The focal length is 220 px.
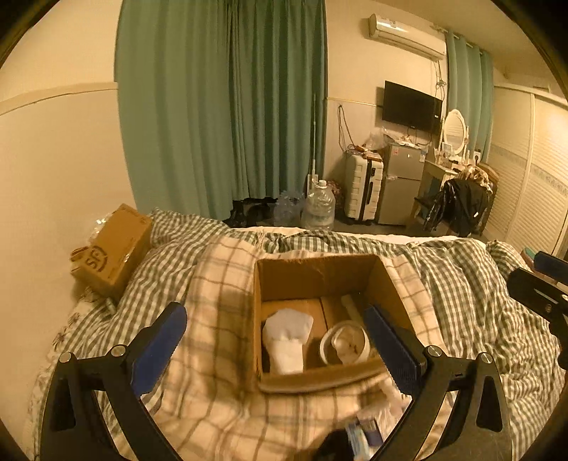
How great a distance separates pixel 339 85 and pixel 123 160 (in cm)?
200.2

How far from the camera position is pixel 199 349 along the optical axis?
295 mm

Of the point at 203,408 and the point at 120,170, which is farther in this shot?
the point at 120,170

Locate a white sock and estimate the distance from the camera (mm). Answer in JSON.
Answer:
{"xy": [285, 337], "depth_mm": 299}

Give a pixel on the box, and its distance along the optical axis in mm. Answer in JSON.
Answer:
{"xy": [316, 277], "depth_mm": 376}

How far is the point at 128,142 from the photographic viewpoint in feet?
2.040

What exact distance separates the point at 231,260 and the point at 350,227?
167.8 centimetres

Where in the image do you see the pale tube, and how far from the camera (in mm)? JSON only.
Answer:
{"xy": [350, 306], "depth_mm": 385}

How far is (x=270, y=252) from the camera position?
518 millimetres

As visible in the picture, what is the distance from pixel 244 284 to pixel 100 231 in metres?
0.354

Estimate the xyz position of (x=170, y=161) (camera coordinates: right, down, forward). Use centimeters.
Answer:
(-52.4, -40.5, 94.7)

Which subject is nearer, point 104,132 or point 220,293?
point 220,293

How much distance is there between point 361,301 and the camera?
396 mm

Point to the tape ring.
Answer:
(343, 341)

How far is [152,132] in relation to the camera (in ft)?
2.565

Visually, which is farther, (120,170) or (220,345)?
(120,170)

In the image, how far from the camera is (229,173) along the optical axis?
2.032m

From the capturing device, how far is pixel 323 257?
35.4cm

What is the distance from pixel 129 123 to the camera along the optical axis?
2.001 ft

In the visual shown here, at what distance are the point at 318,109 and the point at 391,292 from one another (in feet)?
6.847

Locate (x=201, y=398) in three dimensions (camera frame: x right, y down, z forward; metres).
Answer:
(-0.103, 0.215, 0.234)
